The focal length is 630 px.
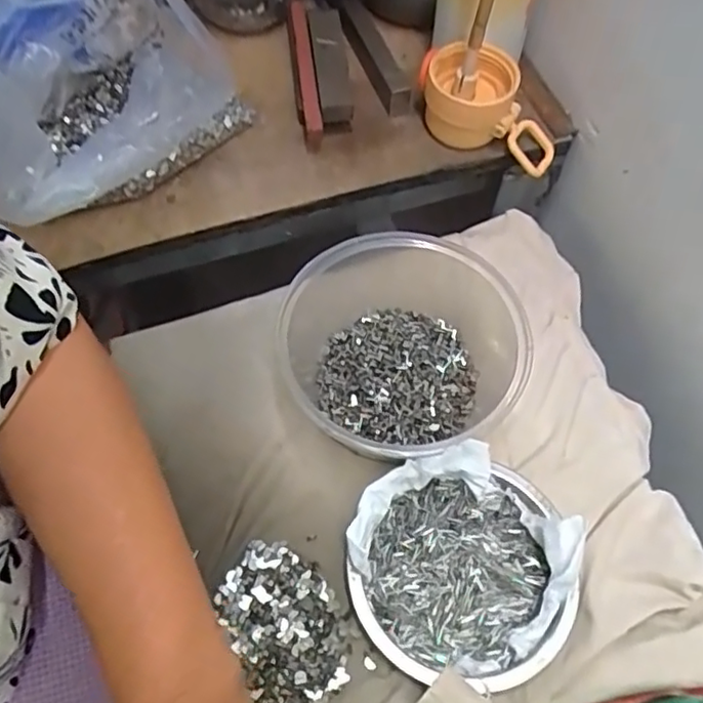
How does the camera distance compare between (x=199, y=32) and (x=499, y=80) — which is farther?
(x=499, y=80)

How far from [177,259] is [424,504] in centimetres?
26.6

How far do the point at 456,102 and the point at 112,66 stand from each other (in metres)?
0.263

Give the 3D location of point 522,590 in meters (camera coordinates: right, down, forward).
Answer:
(0.096, 0.134, 0.354)

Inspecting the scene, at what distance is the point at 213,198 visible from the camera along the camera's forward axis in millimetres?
455

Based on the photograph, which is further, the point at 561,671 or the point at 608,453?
the point at 608,453

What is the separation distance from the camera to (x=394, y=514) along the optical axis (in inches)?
14.48

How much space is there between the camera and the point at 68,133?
0.452 m

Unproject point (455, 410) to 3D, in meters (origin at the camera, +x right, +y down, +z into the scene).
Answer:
(0.065, 0.037, 0.395)

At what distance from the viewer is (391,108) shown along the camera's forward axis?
1.662ft

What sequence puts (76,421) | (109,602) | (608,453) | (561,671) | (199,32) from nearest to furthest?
(109,602) → (76,421) → (561,671) → (199,32) → (608,453)

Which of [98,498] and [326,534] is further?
[326,534]

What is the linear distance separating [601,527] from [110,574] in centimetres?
27.8

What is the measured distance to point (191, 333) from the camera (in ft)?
1.438

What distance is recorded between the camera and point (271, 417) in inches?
15.87

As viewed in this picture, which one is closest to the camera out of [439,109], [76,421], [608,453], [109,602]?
[109,602]

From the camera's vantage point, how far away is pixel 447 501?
1.240 ft

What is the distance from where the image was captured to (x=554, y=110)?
0.497 metres

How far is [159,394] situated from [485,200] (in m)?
0.314

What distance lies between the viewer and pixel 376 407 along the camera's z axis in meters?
0.399

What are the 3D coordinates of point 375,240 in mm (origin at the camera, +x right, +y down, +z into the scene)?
(15, -68, 386)

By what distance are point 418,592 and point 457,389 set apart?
0.124 meters

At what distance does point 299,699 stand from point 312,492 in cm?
11.0
